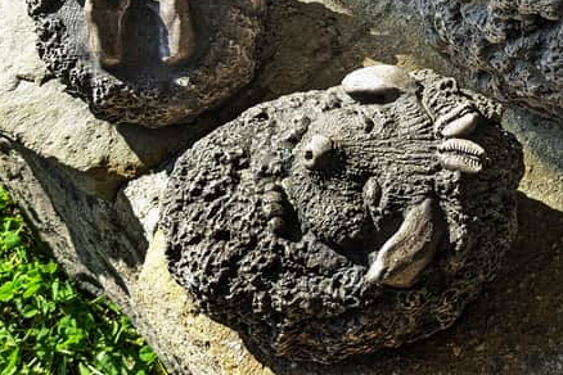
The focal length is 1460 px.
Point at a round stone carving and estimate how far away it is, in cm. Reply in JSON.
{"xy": [345, 215], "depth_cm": 56.6}
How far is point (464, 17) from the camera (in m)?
0.626
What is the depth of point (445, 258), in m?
0.573
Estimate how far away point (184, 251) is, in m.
0.583
